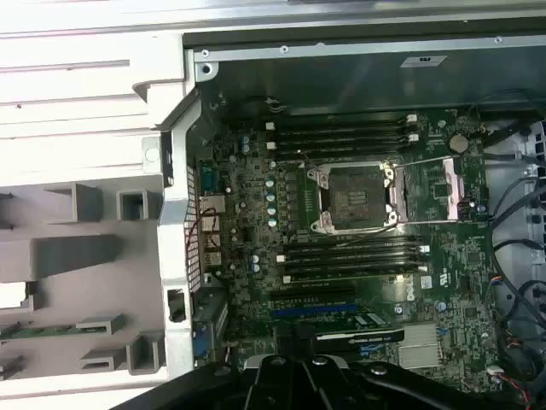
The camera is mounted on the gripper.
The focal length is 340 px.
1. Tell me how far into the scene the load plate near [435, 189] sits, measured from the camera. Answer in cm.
I'd say 36.5 cm.
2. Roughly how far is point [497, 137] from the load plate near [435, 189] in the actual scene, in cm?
Looks like 9.7 cm.
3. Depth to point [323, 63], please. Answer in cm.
Around 22.9 cm.
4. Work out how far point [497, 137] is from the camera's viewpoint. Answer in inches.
The camera is 14.8 in from point [497, 137].
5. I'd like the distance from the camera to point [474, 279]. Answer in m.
I'd estimate 0.361 m.
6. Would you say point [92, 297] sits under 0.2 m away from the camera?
no
